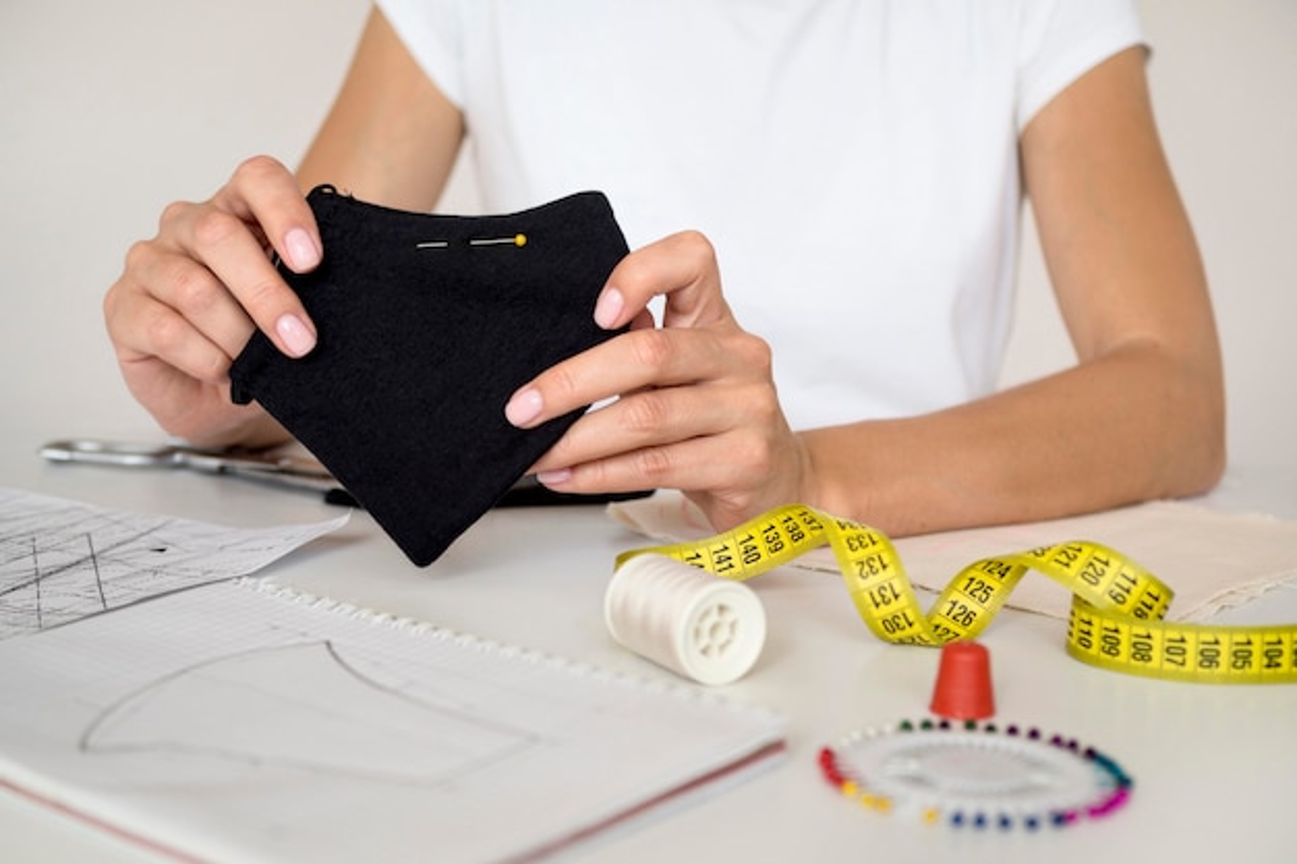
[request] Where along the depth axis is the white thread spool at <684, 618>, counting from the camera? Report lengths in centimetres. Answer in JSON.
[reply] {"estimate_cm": 65.5}
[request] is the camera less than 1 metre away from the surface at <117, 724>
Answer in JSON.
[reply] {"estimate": true}
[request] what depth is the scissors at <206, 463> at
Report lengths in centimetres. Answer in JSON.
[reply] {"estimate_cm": 99.3}
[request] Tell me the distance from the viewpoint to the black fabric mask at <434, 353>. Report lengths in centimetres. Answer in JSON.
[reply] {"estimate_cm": 75.4}
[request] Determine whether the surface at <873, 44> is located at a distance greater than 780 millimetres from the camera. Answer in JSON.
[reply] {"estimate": true}
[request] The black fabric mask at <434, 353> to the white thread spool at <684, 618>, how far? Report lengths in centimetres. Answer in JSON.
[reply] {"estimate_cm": 15.2}
